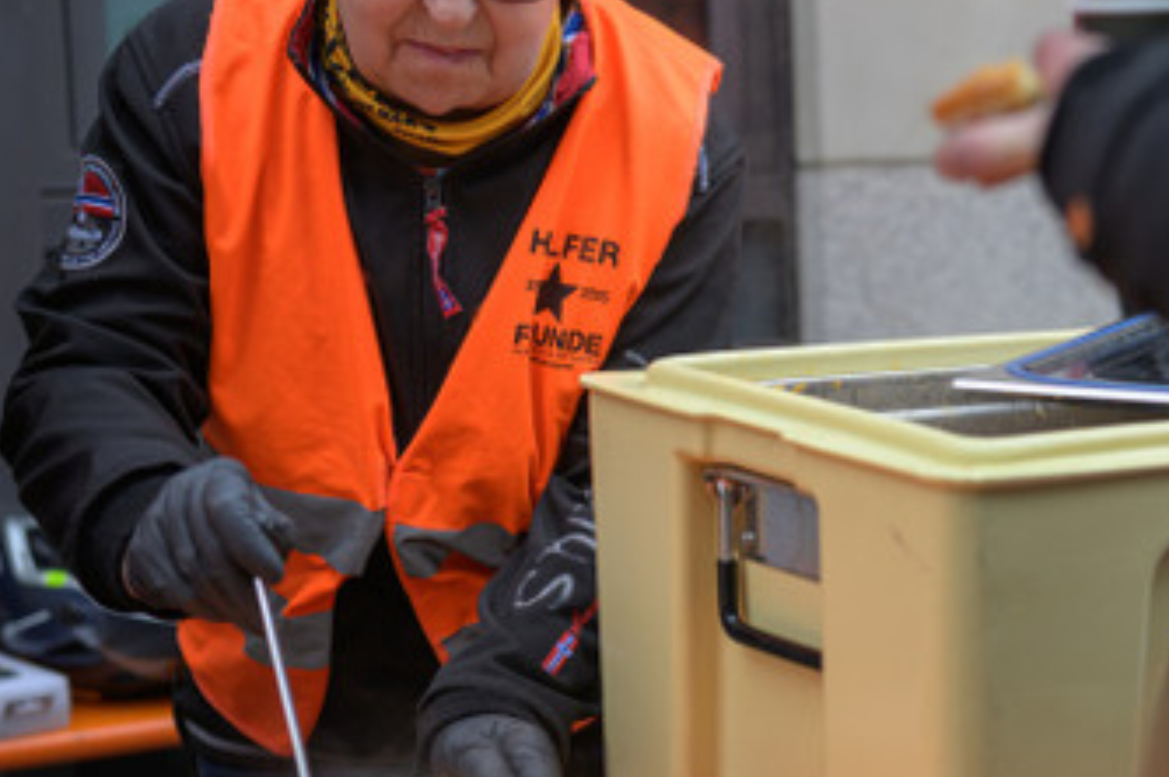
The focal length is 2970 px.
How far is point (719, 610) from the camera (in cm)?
156.5
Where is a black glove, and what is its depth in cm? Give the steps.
Location: (208, 544)
Endpoints: (155, 607), (257, 488)
Size in pixels = √((257 − 155)² + (607 − 488)²) = 157 px
Actual size ≈ 8.3 cm
Depth = focal length × actual size / size in pixels = 2970 × 8.3 / 157 = 157.0 cm
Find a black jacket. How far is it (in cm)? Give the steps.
Location: (155, 386)
Endpoints: (85, 148), (589, 575)
Size in pixels = √((589 − 85)² + (575 − 148)²) = 661 px
Actual size ≈ 41.1 cm
Depth = focal length × actual size / size in pixels = 2970 × 41.1 / 661 = 184.7 cm
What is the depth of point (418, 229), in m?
1.886
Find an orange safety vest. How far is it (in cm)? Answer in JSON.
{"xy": [334, 341], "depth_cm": 186.6}
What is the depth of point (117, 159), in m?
1.863
